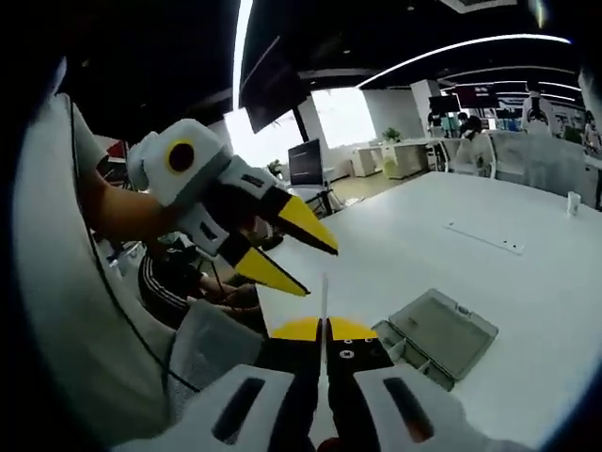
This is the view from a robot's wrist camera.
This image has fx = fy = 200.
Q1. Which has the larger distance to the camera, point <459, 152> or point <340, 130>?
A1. point <340, 130>

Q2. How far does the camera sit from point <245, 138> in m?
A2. 3.68 m

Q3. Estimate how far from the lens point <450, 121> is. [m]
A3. 2.76 m

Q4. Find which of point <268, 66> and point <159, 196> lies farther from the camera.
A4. point <268, 66>

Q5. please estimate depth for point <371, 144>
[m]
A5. 4.73 m

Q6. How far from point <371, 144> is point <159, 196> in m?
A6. 5.34 m

